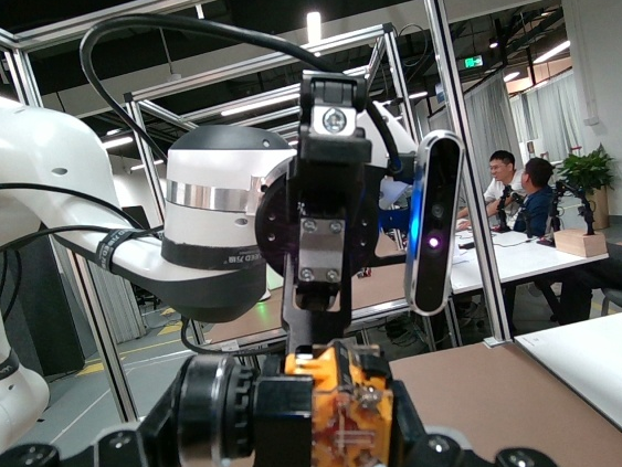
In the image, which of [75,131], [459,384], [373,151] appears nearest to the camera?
[373,151]

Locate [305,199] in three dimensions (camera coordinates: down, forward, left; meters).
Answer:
(-0.017, 0.219, 0.003)

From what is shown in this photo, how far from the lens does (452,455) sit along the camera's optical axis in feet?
0.343

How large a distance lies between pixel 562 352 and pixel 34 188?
1203 mm

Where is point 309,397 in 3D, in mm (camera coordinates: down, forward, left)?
(49, 125, 0)

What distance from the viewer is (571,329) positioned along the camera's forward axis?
47.56 inches

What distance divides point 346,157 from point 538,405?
36.97 inches

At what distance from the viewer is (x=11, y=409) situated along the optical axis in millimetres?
629

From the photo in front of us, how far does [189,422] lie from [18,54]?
148.8cm

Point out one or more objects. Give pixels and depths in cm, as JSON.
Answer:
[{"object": "orange switch", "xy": [346, 430], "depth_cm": 12.6}]

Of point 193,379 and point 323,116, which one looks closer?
point 193,379

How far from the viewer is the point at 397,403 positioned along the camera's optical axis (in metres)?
0.131

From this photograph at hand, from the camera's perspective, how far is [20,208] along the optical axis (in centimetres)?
50.1

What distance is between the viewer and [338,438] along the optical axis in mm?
126

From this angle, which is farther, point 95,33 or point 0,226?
point 0,226

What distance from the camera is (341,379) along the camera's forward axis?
5.12 inches

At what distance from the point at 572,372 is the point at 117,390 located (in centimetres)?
127.8

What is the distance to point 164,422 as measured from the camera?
124 millimetres
